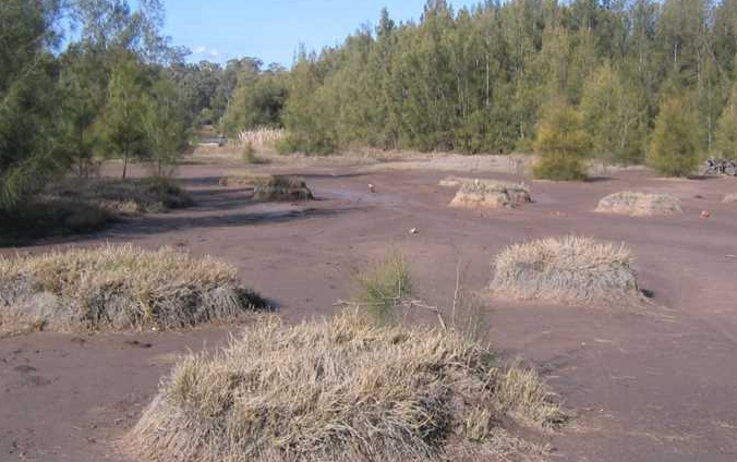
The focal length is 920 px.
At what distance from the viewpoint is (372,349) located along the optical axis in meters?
6.99

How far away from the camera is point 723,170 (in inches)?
2224

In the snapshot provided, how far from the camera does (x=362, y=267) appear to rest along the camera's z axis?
16.0 metres

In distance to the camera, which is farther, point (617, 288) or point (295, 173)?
point (295, 173)

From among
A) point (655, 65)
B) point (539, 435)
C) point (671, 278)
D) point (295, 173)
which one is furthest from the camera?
point (655, 65)

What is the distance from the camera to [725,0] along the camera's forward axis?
77770mm

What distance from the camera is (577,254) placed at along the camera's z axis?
13.7 meters

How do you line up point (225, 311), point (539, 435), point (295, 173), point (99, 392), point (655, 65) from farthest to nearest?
point (655, 65)
point (295, 173)
point (225, 311)
point (99, 392)
point (539, 435)

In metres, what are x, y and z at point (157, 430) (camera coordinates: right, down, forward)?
(-1.40, 1.33, 6.20)

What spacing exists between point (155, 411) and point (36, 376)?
2585 millimetres

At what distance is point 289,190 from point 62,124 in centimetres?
1333

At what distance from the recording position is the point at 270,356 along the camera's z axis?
6.59 meters

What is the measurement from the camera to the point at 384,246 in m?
20.0

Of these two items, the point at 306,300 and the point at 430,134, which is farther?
the point at 430,134

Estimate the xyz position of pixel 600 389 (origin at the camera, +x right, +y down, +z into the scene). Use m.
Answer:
(2.14, 1.47, 8.42)

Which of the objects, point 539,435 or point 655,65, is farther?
point 655,65

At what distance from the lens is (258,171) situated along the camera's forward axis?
5885cm

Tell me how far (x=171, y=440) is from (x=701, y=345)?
6.94m

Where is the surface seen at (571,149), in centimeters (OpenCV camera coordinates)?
(1126, -450, 5028)

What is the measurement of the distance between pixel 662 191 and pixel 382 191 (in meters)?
13.5

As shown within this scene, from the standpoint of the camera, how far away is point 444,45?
251 ft

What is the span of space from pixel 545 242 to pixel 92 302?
7.12 m

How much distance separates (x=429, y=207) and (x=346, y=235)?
30.7 ft
